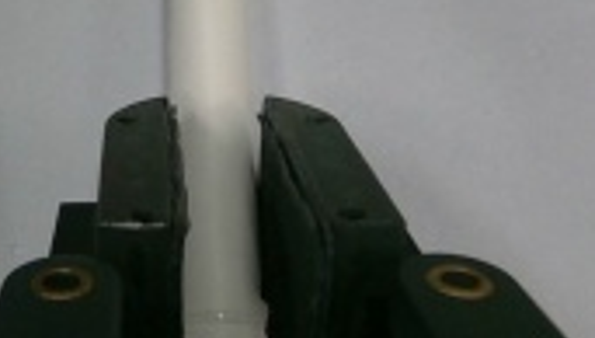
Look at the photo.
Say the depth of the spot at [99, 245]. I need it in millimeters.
Around 70 millimeters.
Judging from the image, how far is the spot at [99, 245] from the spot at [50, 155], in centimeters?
Around 5.2 centimeters.
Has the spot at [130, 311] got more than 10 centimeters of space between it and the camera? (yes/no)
No.
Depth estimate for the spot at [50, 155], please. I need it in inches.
Around 4.6 inches.
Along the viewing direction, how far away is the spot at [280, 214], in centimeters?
Around 8.4 centimeters.
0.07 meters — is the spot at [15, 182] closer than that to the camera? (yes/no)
No.
